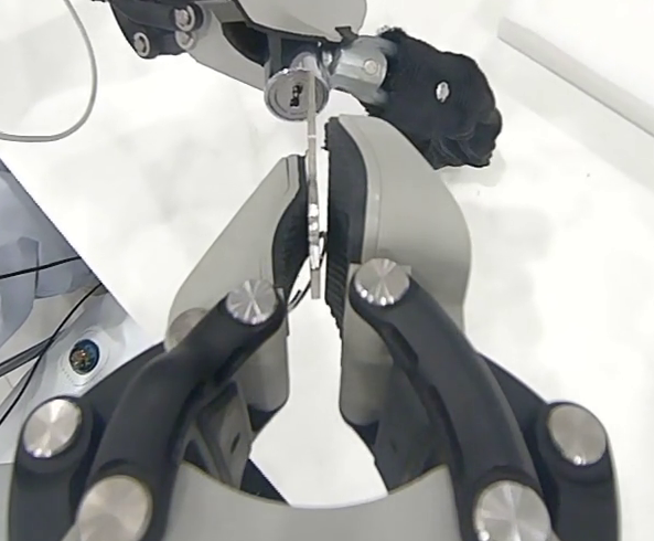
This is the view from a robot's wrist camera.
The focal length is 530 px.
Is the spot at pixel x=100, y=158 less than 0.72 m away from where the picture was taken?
yes
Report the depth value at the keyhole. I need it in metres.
0.154
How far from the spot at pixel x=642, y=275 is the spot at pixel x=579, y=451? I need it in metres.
0.353
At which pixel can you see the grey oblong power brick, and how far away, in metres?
not in view
